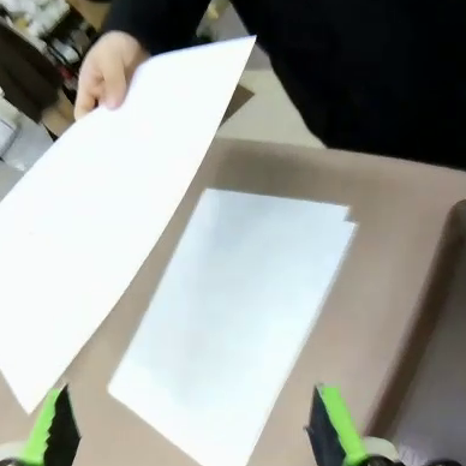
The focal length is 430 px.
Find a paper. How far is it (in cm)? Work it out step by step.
Location: (207, 364)
Endpoints: (170, 440), (285, 199)
Size in the image = √((285 - 170)² + (440 - 199)²) = 267 px
Actual size ≈ 30.5 cm
Depth = focal length · actual size / size in the image = 430 · 30.5 / 267 = 49.1 cm
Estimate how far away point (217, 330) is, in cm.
47.8
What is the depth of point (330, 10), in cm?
41.0
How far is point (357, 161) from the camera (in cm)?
46.6
